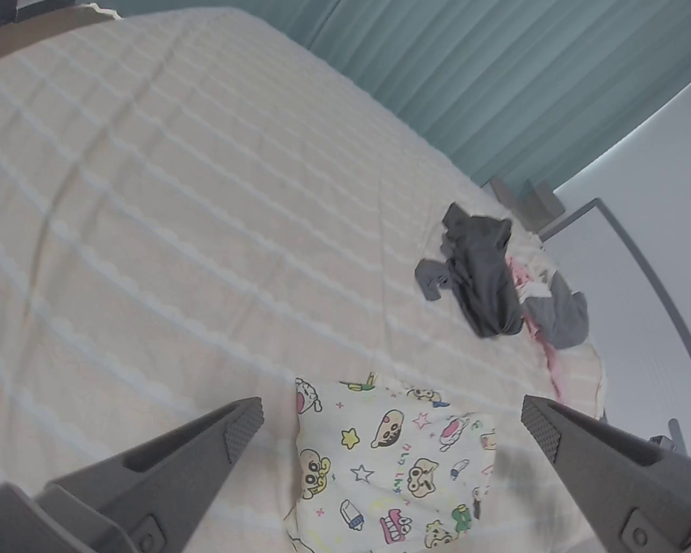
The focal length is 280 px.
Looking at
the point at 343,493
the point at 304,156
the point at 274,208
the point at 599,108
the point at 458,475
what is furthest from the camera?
the point at 599,108

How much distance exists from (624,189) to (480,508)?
65.70 inches

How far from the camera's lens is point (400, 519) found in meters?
0.247

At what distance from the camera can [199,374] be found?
264 millimetres

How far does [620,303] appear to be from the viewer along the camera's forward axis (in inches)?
32.92

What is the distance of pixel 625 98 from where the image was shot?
89.0 cm

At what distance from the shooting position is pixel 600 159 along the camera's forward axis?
1179 mm

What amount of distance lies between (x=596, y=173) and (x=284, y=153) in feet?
5.862

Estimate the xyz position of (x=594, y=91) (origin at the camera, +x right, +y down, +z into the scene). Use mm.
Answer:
(1322, -1025, 948)

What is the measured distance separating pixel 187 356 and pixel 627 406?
131.2 cm

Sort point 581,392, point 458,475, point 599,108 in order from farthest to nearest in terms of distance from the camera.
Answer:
point 599,108
point 581,392
point 458,475

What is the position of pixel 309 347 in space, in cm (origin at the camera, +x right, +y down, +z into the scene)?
(-4.7, 8.9, 35.0)

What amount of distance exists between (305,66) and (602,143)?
1752 millimetres

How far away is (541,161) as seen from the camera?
1372 millimetres

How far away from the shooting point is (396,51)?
3.583ft

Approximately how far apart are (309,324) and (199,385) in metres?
0.155

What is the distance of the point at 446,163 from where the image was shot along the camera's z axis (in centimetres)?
112.9

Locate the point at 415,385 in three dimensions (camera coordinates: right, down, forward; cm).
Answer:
(10.4, 16.9, 40.2)

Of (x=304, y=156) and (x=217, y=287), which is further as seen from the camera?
(x=304, y=156)

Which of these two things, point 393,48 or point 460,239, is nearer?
point 460,239

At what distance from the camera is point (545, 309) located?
70.1cm

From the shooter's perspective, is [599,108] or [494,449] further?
[599,108]

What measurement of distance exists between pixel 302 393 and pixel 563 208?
177.9 cm
